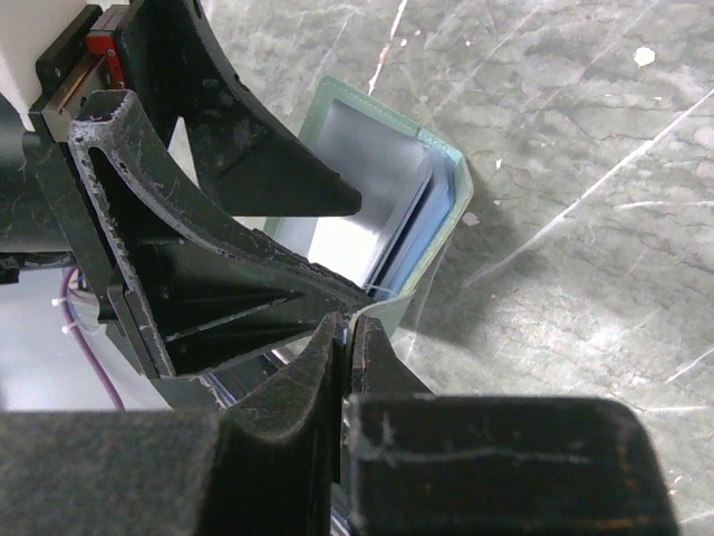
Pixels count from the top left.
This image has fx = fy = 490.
Relative to the camera, the surface at x=513, y=469 sits at a depth of 0.03 m.
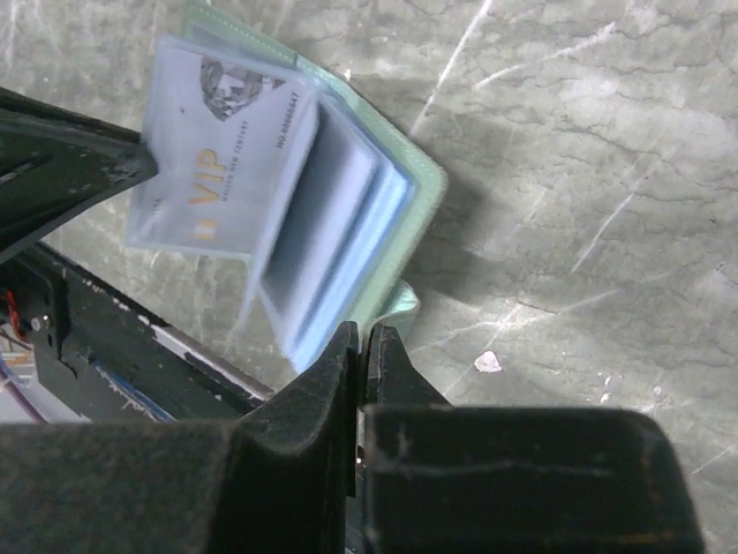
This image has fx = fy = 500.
Relative to the camera, the surface at x=665, y=401 sits at a depth of 0.16 m.
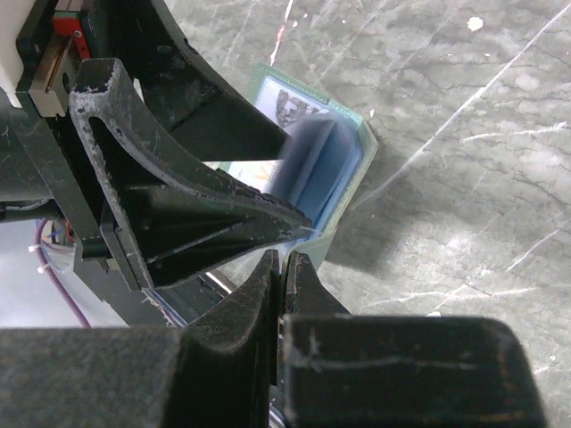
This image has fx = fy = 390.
Relative to the camera, the surface at x=117, y=38 sits at a depth of 0.16 m.
